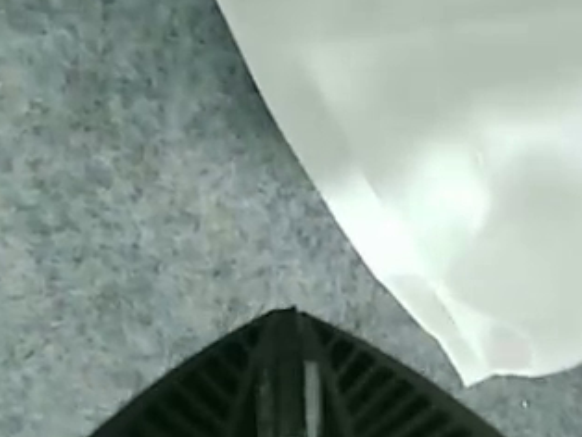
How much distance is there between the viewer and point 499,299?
157mm

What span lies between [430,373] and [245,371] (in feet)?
0.214

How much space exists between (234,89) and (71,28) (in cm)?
2.7

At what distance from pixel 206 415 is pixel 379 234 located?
0.059m

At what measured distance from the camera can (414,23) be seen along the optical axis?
0.134m

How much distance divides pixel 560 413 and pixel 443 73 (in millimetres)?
80

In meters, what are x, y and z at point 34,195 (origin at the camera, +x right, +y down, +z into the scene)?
(-0.044, -0.004, 0.149)

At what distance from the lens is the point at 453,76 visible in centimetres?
13.8

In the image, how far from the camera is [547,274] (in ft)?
0.510

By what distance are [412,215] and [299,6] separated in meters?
0.043

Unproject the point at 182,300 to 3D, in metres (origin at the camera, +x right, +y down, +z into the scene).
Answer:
(-0.020, 0.015, 0.159)

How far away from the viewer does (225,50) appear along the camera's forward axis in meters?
0.137

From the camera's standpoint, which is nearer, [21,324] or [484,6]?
[484,6]

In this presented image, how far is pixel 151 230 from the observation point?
0.152 m

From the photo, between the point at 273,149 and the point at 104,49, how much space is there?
0.032 metres

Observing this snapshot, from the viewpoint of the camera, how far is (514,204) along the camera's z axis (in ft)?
0.488

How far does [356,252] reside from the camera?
15.4 cm

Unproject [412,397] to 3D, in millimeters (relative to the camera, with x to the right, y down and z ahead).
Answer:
(15, 23, 106)

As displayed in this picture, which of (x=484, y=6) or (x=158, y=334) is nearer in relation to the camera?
(x=484, y=6)

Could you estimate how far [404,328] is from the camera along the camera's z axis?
0.531 feet
